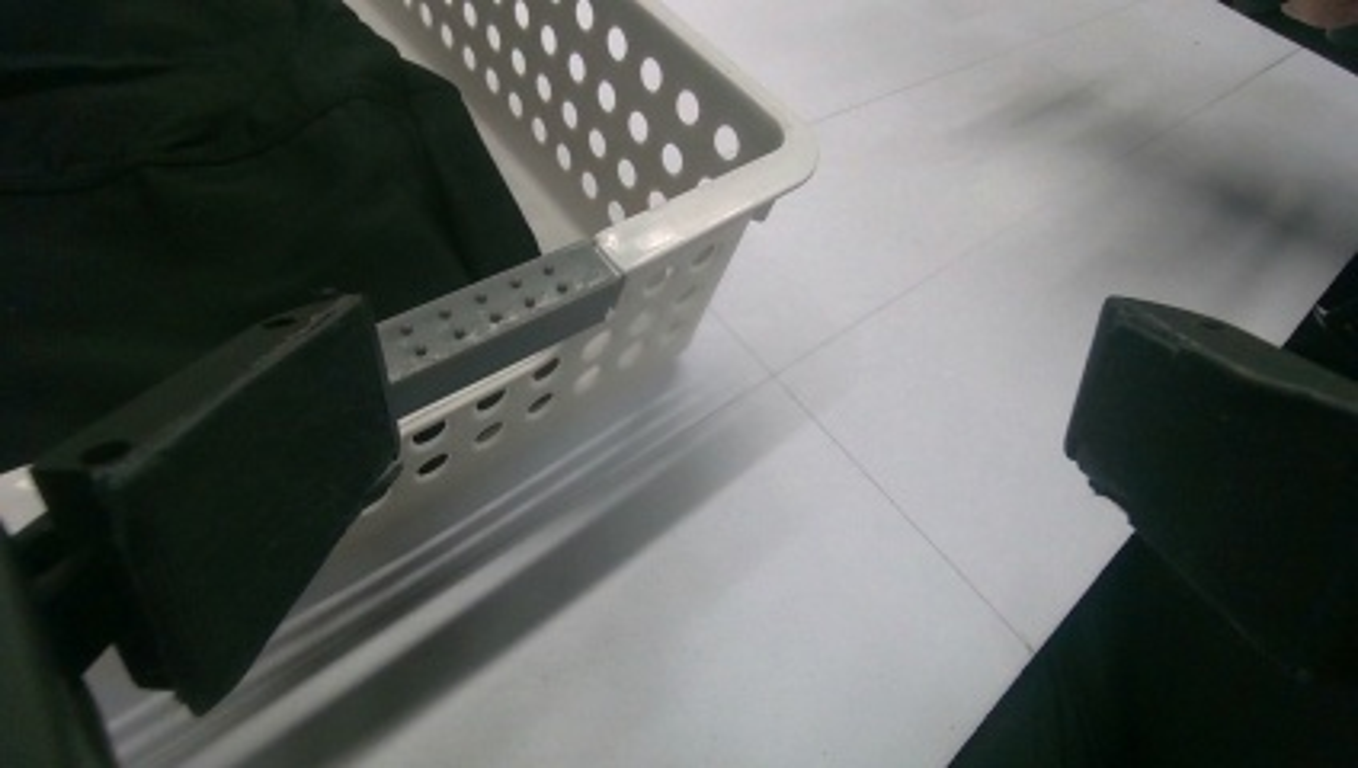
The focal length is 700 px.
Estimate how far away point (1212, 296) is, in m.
0.299
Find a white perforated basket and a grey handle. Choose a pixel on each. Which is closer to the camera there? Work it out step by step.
White perforated basket: at (706, 152), depth ≈ 17.4 cm
Grey handle: at (501, 321), depth ≈ 10.7 cm
Depths: 10.7 < 17.4
Answer: grey handle
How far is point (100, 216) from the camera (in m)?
0.180
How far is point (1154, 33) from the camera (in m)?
0.456
